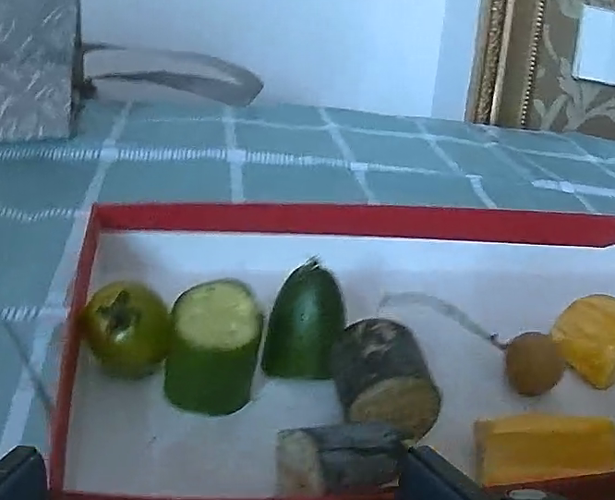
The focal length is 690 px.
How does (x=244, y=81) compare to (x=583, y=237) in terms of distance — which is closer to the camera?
(x=583, y=237)

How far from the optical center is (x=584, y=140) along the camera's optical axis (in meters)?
0.71

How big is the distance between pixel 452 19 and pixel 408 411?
2.196 feet

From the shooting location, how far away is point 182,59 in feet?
1.96

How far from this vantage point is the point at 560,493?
0.607 ft

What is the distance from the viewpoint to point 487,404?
26.9 centimetres

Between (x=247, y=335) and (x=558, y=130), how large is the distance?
2.235ft

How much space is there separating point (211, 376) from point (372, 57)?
2.169ft

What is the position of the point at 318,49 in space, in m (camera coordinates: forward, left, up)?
(0.806, -0.016, 0.239)

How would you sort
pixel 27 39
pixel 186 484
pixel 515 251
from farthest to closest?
pixel 27 39 > pixel 515 251 > pixel 186 484

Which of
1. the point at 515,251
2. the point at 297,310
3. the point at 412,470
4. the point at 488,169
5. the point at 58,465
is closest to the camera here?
the point at 412,470

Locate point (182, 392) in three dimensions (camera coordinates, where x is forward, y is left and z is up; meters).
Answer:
(0.237, 0.044, -0.050)

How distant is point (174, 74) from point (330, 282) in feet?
1.33

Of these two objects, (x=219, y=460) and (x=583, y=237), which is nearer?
(x=219, y=460)

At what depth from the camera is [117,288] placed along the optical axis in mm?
247

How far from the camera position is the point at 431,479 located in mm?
122

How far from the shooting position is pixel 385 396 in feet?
0.73

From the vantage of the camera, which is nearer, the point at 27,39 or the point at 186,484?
the point at 186,484

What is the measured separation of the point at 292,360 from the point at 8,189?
25.1 cm

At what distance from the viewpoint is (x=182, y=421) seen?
23.7 cm

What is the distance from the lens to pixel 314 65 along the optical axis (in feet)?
2.67

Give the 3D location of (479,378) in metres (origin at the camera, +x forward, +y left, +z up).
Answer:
(0.285, -0.074, -0.053)

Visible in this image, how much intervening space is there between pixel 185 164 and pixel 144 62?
0.16 m
